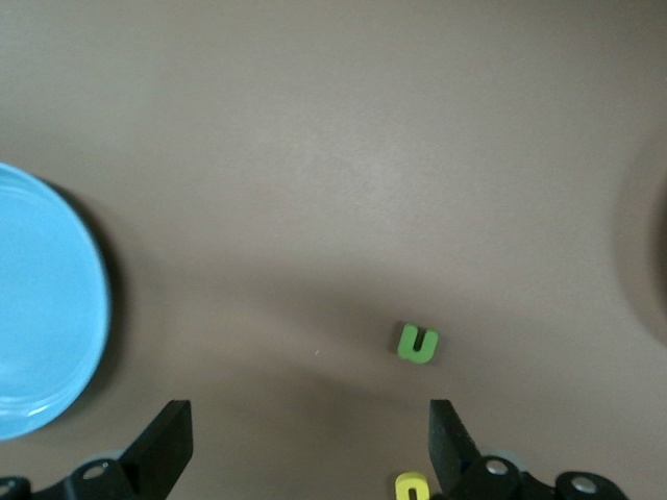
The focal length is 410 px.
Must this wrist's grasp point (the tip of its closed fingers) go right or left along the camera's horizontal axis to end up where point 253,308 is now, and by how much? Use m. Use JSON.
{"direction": "left", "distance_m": 0.049}

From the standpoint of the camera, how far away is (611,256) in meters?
0.270

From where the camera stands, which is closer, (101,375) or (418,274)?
(418,274)

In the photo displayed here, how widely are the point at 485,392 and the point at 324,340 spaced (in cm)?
11.9

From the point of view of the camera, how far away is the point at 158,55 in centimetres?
28.4

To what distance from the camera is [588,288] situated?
27.3 centimetres

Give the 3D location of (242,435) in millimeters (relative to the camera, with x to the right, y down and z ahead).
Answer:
(-70, 135, 298)

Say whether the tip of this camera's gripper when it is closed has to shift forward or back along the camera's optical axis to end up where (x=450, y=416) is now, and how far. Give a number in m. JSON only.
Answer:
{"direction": "back", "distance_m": 0.032}

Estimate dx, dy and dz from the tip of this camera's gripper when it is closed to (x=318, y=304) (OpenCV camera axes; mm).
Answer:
(-3, -27, 123)

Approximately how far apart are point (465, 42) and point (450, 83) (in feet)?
0.094

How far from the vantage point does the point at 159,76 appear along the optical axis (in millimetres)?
285

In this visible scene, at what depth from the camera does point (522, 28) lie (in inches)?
10.42

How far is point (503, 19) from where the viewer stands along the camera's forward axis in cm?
26.5

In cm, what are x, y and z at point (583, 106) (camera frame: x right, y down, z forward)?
(16.3, -9.8, 26.5)

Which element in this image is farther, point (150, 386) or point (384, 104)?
point (150, 386)

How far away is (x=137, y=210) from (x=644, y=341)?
0.367 metres

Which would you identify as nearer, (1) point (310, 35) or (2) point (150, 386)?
(1) point (310, 35)

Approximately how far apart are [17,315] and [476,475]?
0.338 metres

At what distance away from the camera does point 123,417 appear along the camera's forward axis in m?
0.303

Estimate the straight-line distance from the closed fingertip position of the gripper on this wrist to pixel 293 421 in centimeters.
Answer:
14.5

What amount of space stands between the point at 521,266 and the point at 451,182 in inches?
2.93

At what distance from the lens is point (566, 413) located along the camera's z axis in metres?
0.280

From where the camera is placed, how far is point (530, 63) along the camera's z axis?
266 millimetres

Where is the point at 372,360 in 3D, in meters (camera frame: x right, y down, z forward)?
(0.025, 0.076, 0.287)

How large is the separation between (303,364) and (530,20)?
0.280 metres
